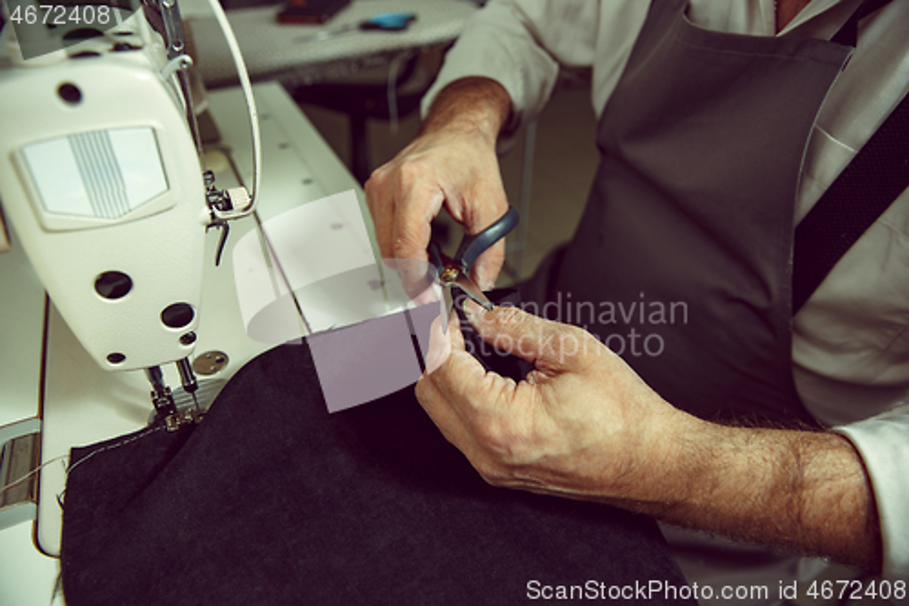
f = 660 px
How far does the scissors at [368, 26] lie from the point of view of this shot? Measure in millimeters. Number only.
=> 984
